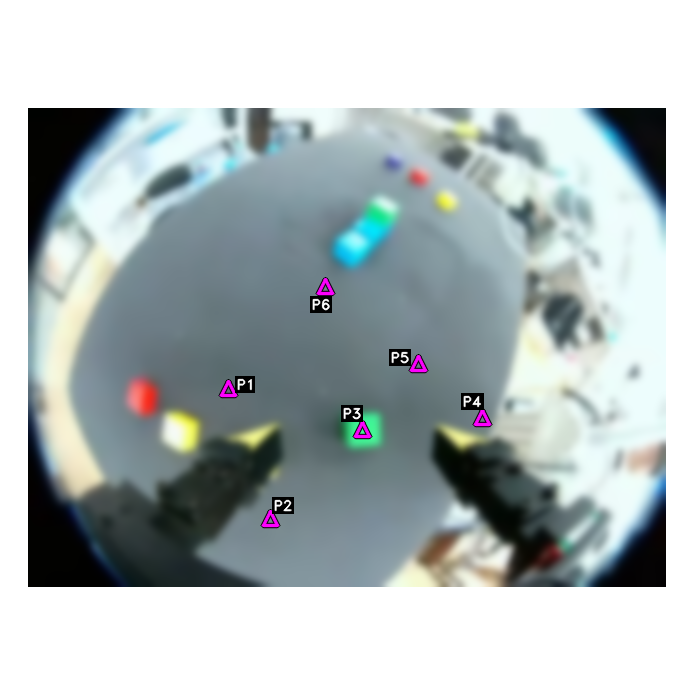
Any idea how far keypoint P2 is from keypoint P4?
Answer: Around 11.8 inches
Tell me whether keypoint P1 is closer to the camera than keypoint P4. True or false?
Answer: True
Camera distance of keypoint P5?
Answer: Around 9.6 inches
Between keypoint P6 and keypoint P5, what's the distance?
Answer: Around 5.7 inches
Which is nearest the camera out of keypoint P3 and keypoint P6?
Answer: Keypoint P3
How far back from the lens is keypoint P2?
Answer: Around 6.5 inches
